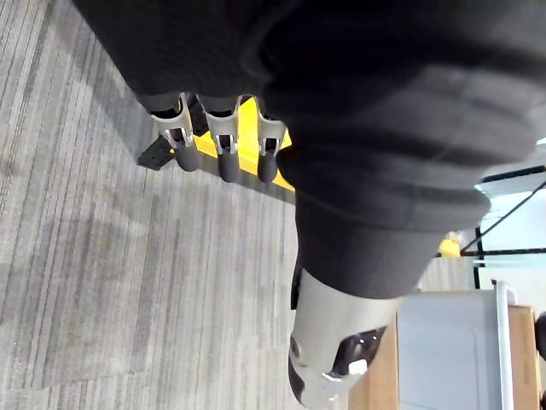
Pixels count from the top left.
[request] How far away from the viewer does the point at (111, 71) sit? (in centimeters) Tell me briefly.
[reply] 53.3 cm or so.
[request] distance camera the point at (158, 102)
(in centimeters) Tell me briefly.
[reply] Looks like 9.6 cm.
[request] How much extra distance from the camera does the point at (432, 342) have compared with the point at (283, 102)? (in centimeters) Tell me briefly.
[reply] Close to 81.2 cm.
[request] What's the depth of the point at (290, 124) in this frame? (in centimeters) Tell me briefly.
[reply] Looks like 6.4 cm.
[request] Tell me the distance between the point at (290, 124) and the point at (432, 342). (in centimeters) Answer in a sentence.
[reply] My estimate is 106.3 cm.
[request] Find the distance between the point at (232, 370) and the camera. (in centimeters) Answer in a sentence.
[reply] I'd estimate 65.4 cm.
